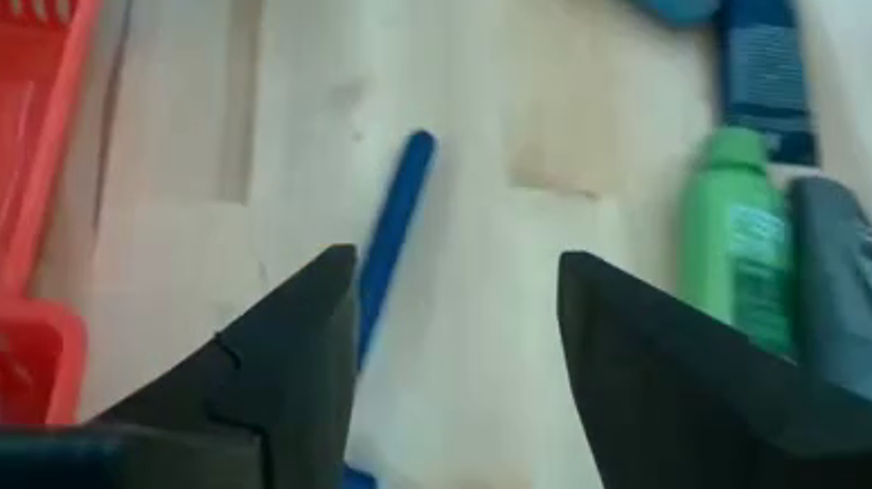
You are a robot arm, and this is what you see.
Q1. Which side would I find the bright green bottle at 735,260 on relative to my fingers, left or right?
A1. Right.

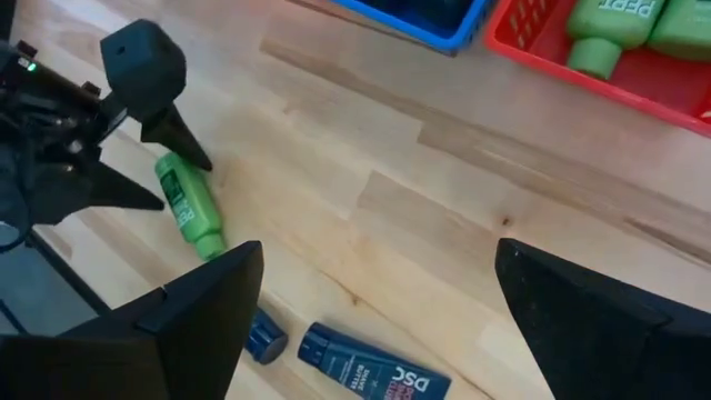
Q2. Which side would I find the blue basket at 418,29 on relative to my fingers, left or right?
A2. Right.

